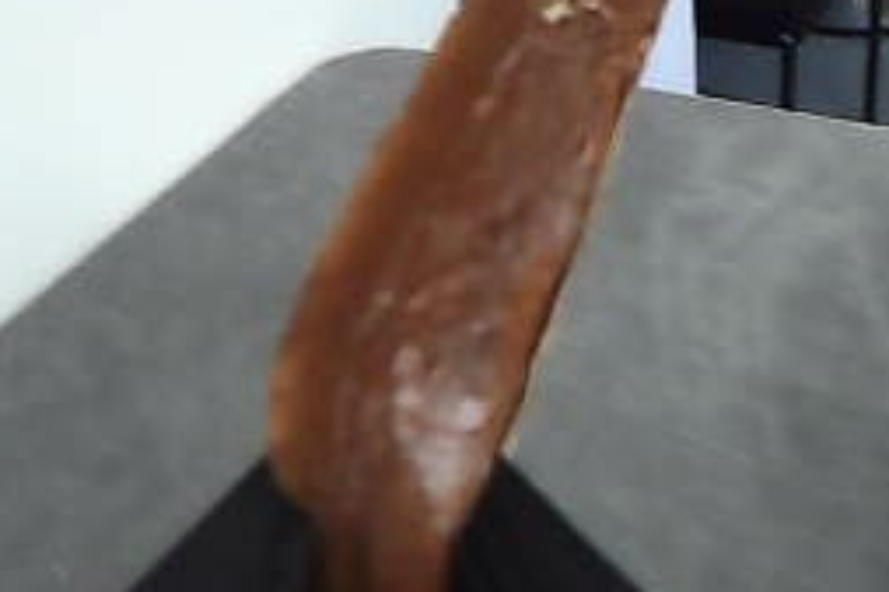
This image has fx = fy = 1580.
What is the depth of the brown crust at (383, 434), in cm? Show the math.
Physical size ≈ 1.6 cm
Endpoints: (273, 404), (492, 464)
Size in pixels = √((492 − 273)² + (464 − 404)²) = 227 px
Distance from the camera = focal length × physical size ÷ size in pixels = 1580 × 1.6 ÷ 227 = 11.1 cm
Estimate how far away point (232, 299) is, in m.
0.83
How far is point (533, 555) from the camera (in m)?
0.10
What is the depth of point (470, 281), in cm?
11.0
